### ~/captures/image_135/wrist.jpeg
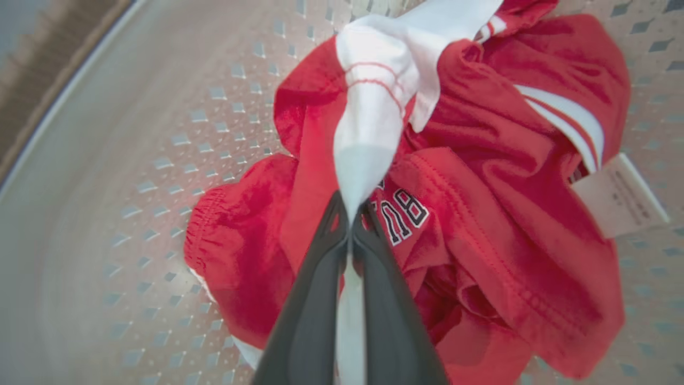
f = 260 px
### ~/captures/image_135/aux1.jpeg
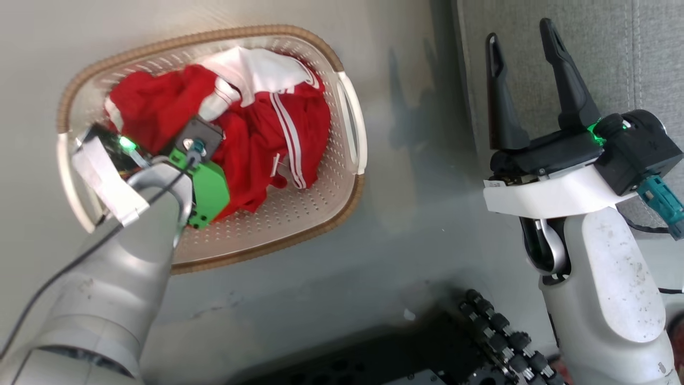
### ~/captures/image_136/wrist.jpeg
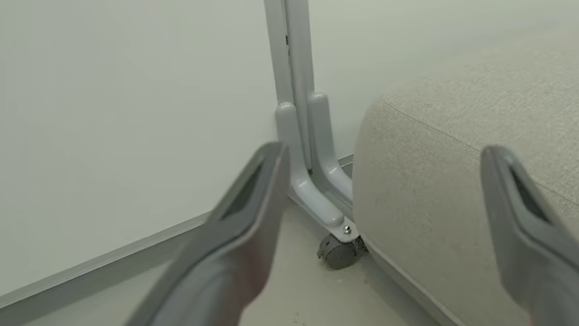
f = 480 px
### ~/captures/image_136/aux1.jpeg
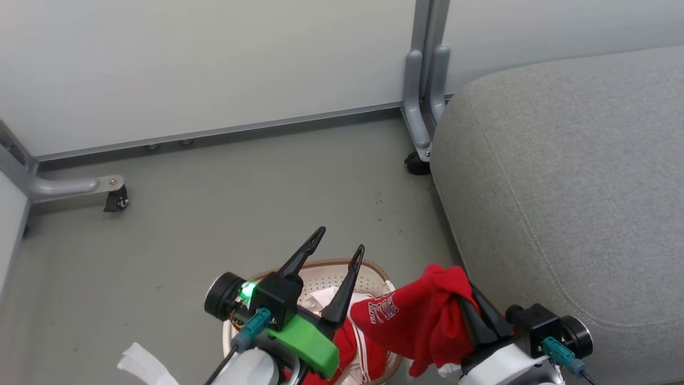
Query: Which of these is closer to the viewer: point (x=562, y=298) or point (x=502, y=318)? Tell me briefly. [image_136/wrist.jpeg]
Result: That's point (x=562, y=298).
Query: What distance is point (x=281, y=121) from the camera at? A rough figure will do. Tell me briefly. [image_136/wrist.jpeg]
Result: 86 cm or so.
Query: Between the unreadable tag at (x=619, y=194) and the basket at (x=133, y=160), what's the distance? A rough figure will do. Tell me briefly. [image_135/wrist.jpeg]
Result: 18 cm
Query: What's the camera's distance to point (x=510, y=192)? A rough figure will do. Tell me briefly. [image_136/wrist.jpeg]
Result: 8 cm, roughly.
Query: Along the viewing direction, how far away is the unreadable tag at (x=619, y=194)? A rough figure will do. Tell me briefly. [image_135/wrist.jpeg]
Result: The depth is 9 cm.
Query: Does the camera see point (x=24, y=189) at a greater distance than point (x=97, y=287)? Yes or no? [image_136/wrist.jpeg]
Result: no
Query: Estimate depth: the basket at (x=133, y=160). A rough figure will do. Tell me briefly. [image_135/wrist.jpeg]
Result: 9 cm from the camera.
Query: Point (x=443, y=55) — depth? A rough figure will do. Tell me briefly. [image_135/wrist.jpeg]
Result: Estimated at 12 cm.
